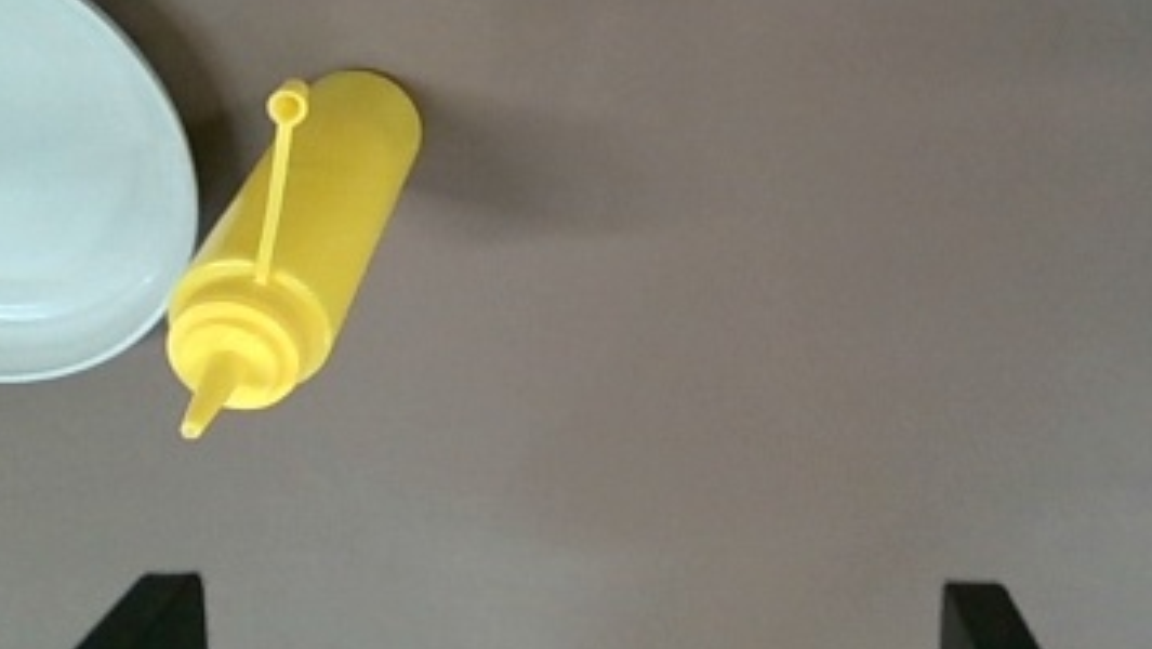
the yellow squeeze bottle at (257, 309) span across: 4.5 cm.
